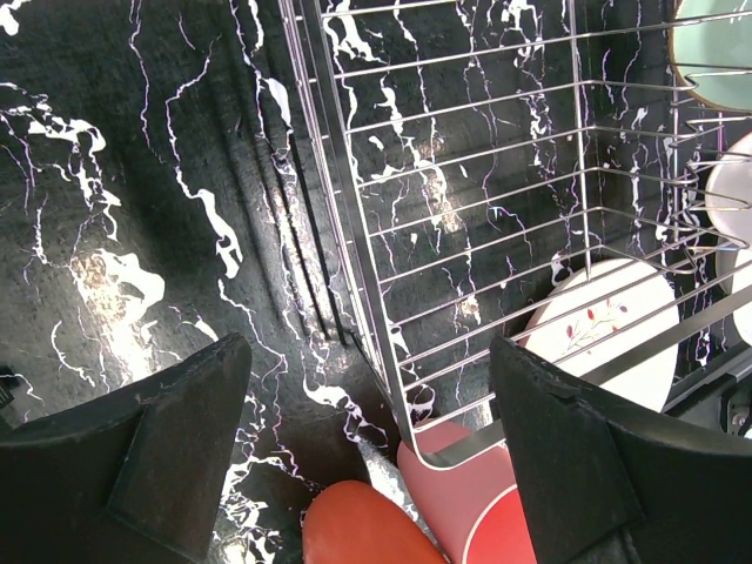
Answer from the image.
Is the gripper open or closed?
The gripper is open.

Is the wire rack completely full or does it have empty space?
The wire rack has empty space.

what sideways move puts the gripper in line with the salmon-pink cup @ [470, 505]? [meters]
right 0.054

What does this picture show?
A gripper is above a black marble-patterned surface with a metal wire dish rack, a pink cup, a red-orange object and some pale dishes.

